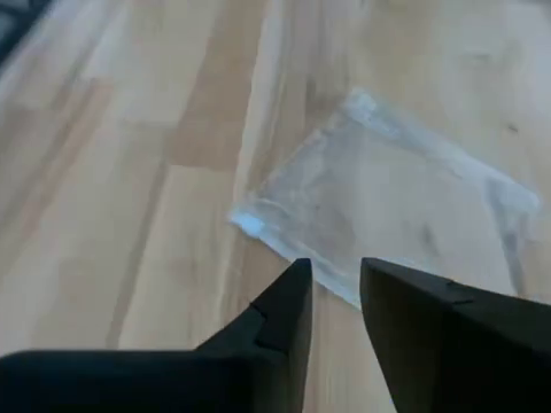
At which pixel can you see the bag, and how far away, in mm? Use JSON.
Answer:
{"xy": [390, 212], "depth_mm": 241}

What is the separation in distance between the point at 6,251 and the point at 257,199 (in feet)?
0.466

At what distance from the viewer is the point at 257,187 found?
9.71 inches

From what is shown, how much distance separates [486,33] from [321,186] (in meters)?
0.277

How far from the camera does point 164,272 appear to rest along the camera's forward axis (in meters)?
0.210

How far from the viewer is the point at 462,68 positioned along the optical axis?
1.097 ft

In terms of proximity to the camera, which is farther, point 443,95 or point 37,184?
point 443,95

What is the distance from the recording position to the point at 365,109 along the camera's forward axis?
295 millimetres

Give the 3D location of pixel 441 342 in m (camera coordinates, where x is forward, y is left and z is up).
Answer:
(0.059, -0.027, -0.022)

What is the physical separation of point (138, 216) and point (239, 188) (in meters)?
0.064

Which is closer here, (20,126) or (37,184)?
(37,184)

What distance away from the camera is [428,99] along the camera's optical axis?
307 millimetres

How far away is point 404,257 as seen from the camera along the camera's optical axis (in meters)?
0.223

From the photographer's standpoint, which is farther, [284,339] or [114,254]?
[114,254]

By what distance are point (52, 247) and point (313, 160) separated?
0.169m

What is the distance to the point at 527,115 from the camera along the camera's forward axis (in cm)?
30.3

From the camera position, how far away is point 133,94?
0.946 ft

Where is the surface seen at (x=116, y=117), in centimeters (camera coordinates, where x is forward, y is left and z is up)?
(27.4, 11.3, 6.4)
